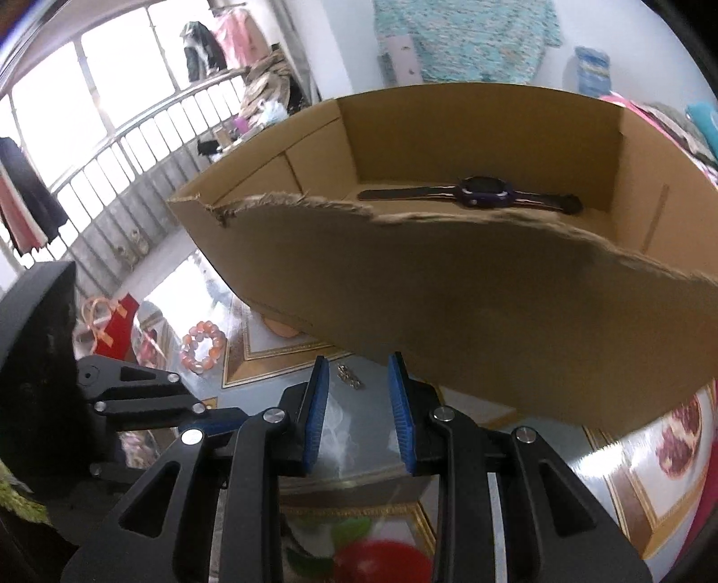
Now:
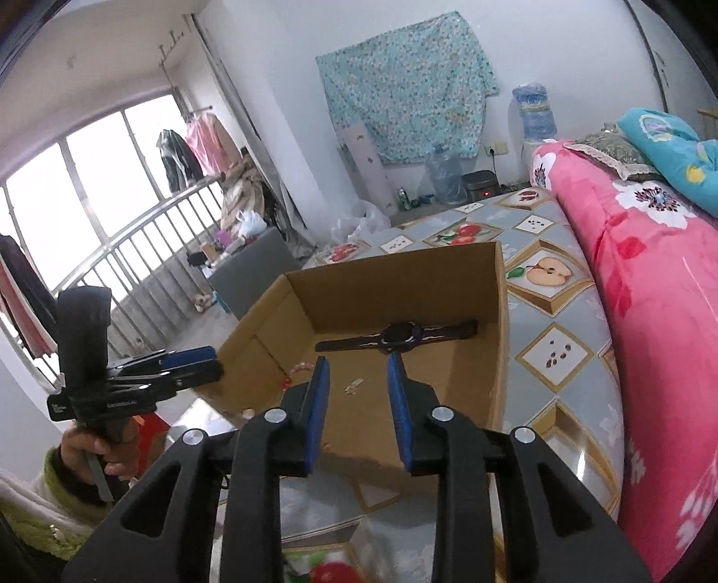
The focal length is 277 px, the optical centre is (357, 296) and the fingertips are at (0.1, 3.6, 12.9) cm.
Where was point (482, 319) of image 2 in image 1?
[585, 200]
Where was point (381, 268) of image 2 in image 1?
[465, 103]
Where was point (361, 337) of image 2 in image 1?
[428, 187]
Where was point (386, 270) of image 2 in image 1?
[471, 106]
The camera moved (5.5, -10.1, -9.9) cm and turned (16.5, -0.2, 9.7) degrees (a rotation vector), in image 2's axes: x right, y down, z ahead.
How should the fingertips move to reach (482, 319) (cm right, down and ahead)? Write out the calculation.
In image 1: (585, 200)
Lens distortion: too large to triangulate
Depth by eye: about 31.0 cm
Right of the camera: about 15.1 cm
Down from the camera: about 2.7 cm
Offset = (right, down, depth) - fingertips = (15.1, 2.7, 31.0) - (0.1, 3.6, 12.9) = (15.0, -0.9, 18.1) cm
Would the fingertips close on that exact spot? no
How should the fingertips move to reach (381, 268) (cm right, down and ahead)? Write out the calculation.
In image 1: (465, 103)
Lens distortion: too large to triangulate
Depth by eye: about 32.7 cm
Right of the camera = (x - centre x) * depth / focal length = (381 - 357) * 32.7 / 277 = 2.8 cm
Down from the camera = (y - centre y) * depth / focal length = (268 - 296) * 32.7 / 277 = -3.3 cm
Offset = (right, down, depth) - fingertips = (2.8, -3.3, 32.7) - (0.1, 3.6, 12.9) = (2.7, -6.9, 19.8) cm
Would the fingertips close on that exact spot? no
